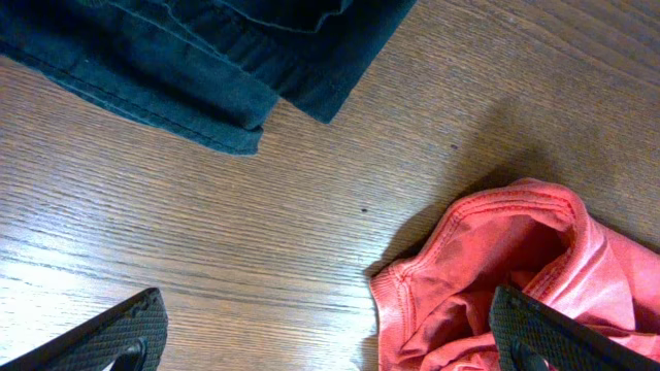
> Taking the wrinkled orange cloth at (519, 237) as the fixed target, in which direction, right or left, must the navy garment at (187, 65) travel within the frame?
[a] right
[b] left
a
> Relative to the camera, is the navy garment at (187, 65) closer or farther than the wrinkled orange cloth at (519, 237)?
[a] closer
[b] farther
a
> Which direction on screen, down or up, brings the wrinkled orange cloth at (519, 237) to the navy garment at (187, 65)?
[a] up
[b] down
a
